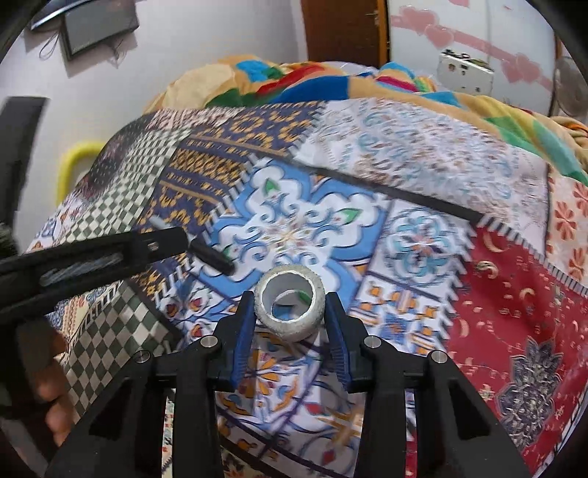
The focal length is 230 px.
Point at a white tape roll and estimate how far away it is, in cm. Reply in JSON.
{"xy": [282, 279], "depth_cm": 12.0}
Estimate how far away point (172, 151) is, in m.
0.253
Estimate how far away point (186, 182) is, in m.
0.227
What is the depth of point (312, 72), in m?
0.302
